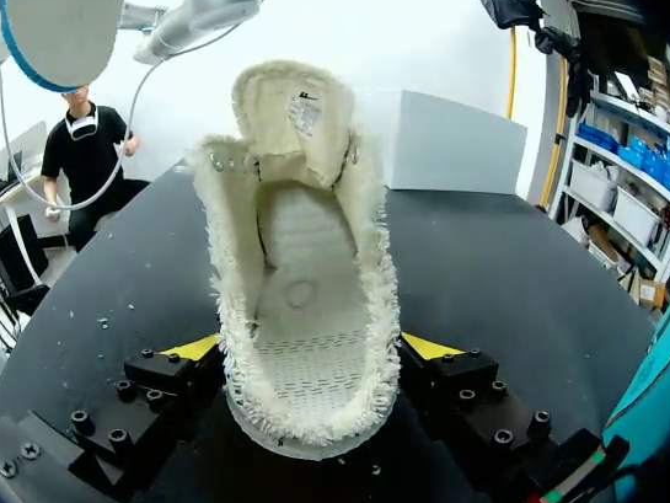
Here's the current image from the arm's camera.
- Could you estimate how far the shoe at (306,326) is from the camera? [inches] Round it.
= 5
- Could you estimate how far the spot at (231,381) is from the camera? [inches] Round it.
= 3
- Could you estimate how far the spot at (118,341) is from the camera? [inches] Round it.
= 4
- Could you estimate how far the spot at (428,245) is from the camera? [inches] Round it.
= 9
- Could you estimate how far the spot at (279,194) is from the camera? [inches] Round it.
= 7
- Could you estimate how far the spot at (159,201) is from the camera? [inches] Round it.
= 11
